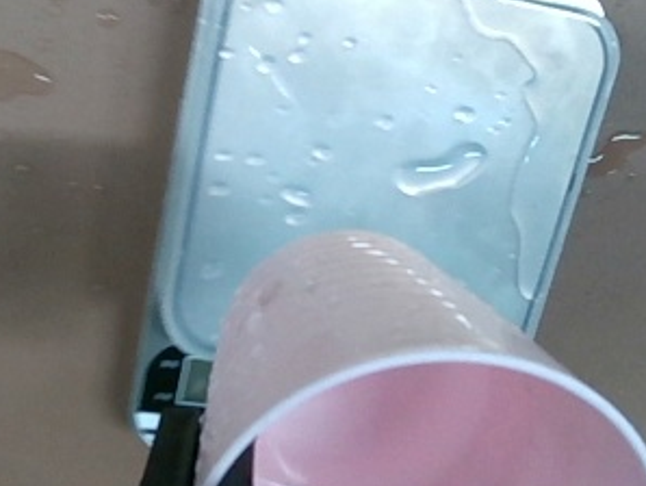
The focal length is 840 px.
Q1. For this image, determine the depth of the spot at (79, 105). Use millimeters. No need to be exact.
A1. 294 mm.

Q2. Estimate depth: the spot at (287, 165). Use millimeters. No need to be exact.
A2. 279 mm.

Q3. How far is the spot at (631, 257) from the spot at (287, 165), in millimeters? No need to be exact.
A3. 175 mm.

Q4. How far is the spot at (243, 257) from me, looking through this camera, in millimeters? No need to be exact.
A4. 289 mm.

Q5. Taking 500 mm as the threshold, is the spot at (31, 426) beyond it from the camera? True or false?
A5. False.

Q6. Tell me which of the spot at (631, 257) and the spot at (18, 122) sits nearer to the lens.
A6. The spot at (18, 122).

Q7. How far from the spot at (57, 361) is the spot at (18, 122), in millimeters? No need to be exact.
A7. 98 mm.

